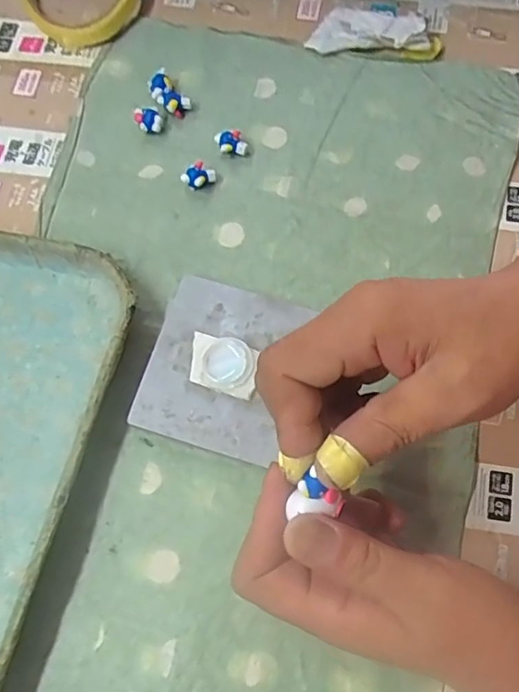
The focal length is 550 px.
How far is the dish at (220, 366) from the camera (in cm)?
31.3
